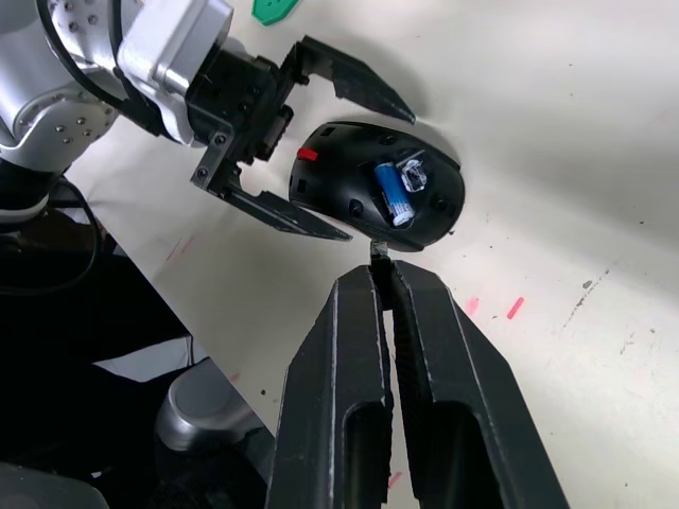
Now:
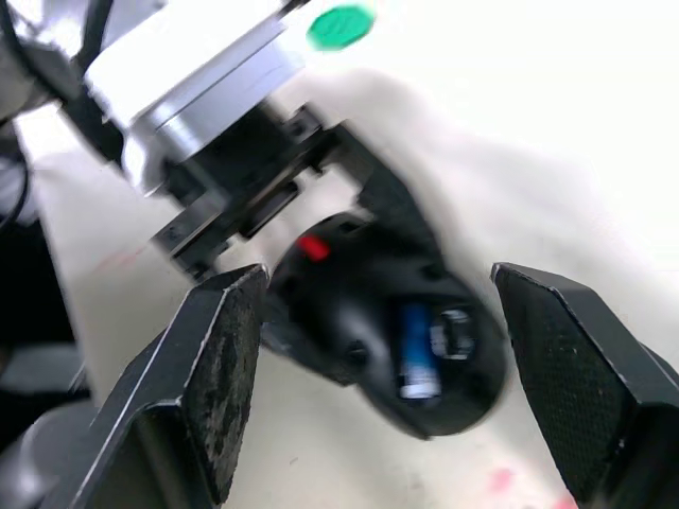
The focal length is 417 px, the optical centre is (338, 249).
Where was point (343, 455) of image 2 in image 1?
hidden
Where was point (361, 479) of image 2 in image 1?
[388, 316]
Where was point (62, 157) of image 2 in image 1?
[105, 179]
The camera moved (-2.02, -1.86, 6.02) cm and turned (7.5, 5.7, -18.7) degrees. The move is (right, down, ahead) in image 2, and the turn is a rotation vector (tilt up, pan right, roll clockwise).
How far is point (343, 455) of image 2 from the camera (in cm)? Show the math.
In image 1: hidden, so can't triangulate
Estimated depth ~ 15.6 cm
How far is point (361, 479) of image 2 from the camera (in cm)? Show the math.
In image 1: (388, 316)
Lens distortion: small
With the camera's turn undone = (388, 316) rotated by (-7.5, -5.7, 18.7) degrees = (314, 378)
Disparity in y = 378 - 479 = -101 px
Pixels from centre = 378 - 249 = 129 px
Depth = (focal length * move down - pixels from centre * move ahead) / disparity = (417 * (-1.86) - 129 * 6.02) / (-101) = (-775.62 - 776.58) / (-101) = -1552.2 / (-101) = 15.4 cm
